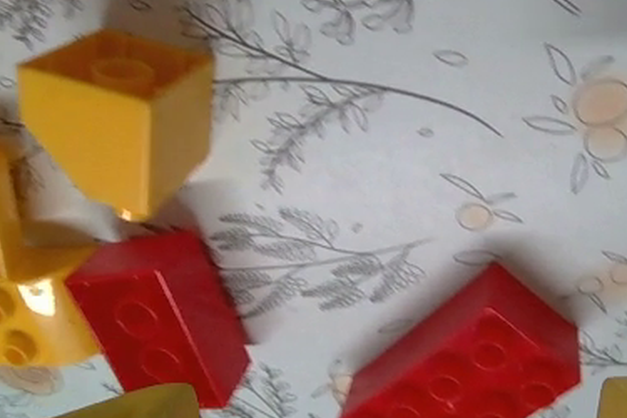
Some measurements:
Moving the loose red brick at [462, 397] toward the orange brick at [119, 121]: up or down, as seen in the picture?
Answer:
up
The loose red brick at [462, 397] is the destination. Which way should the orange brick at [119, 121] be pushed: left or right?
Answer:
right
